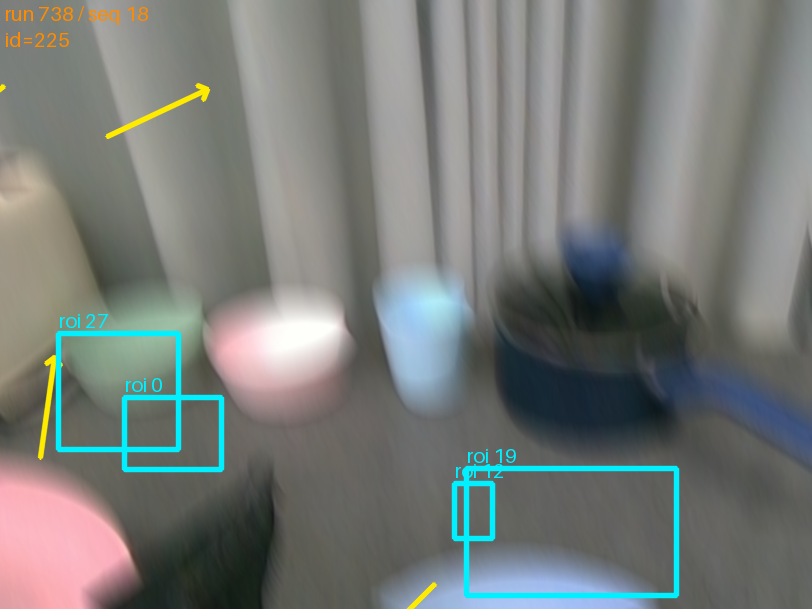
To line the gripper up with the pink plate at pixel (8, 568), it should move 28.4 centimetres to the left and 23.2 centimetres down.
